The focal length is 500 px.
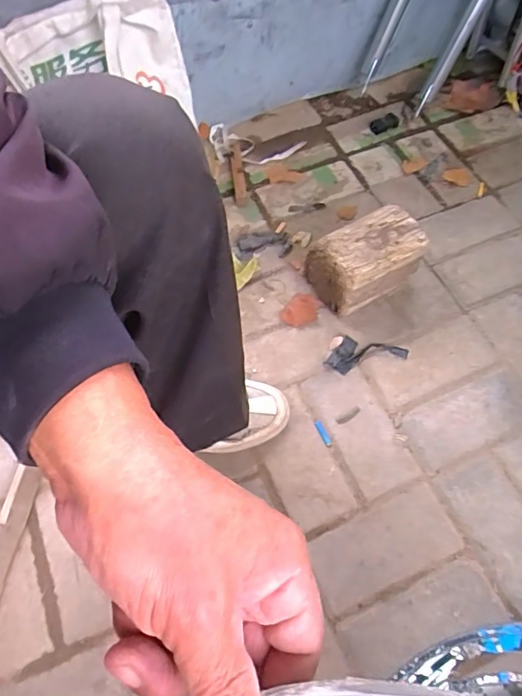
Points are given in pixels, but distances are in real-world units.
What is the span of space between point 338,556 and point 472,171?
0.78 m

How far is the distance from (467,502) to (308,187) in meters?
0.62

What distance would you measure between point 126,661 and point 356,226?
65.1cm

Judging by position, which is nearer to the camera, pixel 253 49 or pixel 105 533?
pixel 105 533

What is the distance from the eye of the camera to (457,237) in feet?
2.95

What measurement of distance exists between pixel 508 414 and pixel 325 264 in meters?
0.35

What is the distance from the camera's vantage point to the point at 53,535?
0.66 meters

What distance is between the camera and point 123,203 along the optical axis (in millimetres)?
290

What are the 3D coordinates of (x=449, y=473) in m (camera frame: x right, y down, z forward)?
(0.259, 0.172, 0.688)

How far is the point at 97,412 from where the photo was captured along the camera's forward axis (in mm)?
189

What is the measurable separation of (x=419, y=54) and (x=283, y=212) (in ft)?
1.99

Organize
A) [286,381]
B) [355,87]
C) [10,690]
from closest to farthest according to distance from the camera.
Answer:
[10,690]
[286,381]
[355,87]

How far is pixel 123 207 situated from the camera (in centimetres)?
29.1

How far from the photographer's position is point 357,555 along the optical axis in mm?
636

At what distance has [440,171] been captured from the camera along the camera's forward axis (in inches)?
38.64

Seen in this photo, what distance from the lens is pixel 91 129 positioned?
0.28 metres

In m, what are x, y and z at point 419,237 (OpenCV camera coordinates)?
(0.232, -0.161, 0.732)

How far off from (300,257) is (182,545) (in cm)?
73.8

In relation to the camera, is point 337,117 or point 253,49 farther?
point 337,117

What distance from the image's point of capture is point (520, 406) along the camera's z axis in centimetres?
74.2

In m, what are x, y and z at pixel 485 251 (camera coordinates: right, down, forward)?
(0.398, -0.170, 0.885)

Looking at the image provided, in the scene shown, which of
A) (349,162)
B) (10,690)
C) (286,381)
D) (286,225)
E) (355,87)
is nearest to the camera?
(10,690)

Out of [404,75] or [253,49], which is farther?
[404,75]
